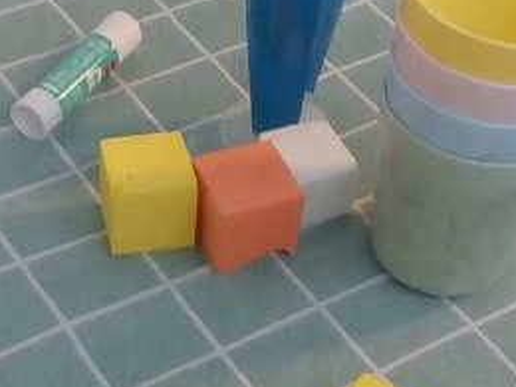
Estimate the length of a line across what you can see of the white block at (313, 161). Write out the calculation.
Actual size ≈ 4.2 cm
Edges: (297, 126), (339, 215)
Size in pixels = √((339 − 297)² + (215 − 126)²) = 98 px
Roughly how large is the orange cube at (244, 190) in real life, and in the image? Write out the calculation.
Actual size ≈ 4.5 cm
Edges: (234, 149), (261, 257)
Size in pixels = √((261 − 234)² + (257 − 149)²) = 111 px
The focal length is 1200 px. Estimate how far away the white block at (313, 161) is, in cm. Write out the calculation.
Distance = focal length × actual size / size in pixels = 1200 × 4.2 / 98 = 51.4 cm
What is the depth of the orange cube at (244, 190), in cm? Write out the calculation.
Distance = focal length × actual size / size in pixels = 1200 × 4.5 / 111 = 48.6 cm
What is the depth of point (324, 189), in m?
0.505
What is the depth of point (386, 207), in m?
0.478
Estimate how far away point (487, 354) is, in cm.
47.9
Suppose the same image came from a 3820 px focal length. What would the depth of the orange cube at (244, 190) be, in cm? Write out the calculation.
Distance = focal length × actual size / size in pixels = 3820 × 4.5 / 111 = 154.9 cm
